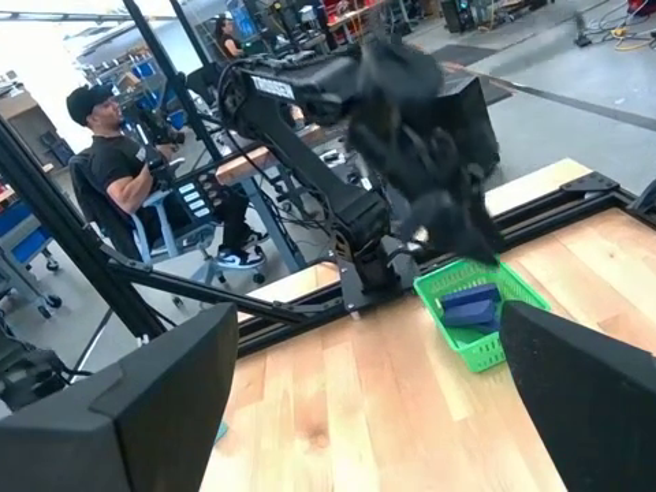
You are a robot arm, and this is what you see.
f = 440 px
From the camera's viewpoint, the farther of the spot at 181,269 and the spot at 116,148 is the spot at 181,269.
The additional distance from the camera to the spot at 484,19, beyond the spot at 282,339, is 4.73 m.
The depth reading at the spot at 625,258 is 0.54 m.
